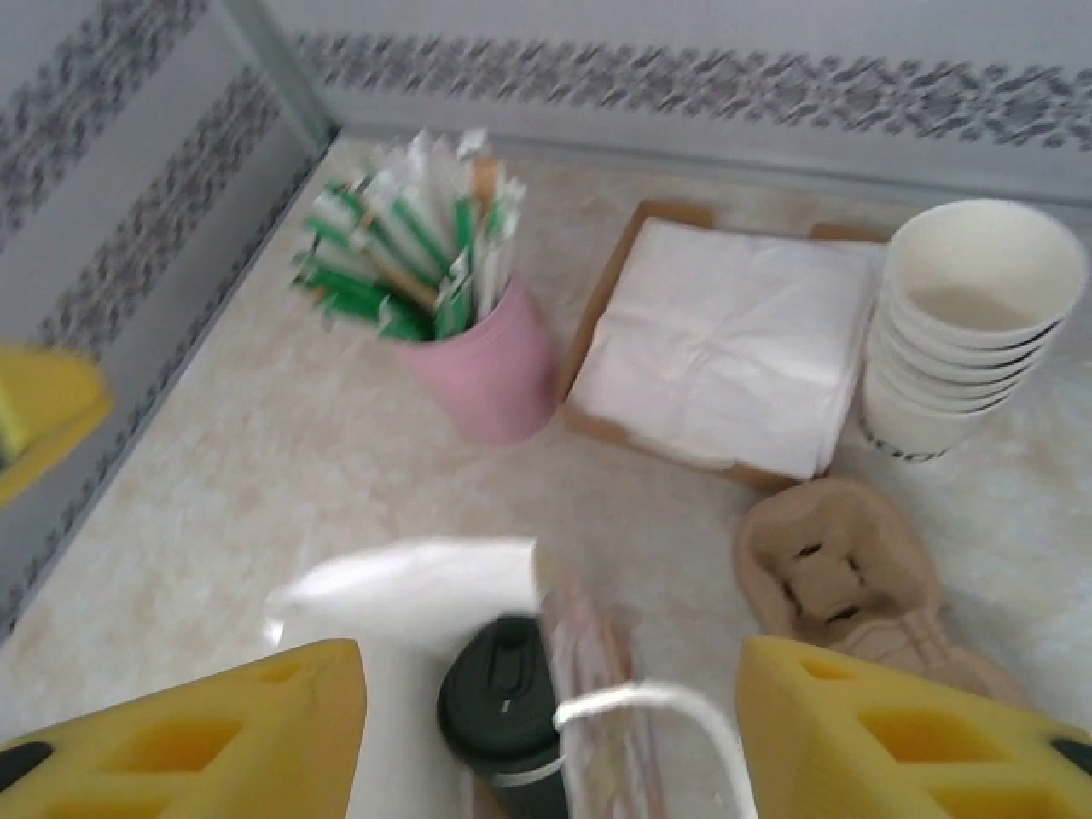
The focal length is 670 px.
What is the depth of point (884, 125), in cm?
57.5
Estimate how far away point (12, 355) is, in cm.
18.8
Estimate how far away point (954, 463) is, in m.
0.481
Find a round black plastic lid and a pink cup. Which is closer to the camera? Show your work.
Round black plastic lid: at (495, 708), depth ≈ 33.5 cm
Pink cup: at (490, 374), depth ≈ 48.2 cm
Depths: 33.5 < 48.2
Answer: round black plastic lid
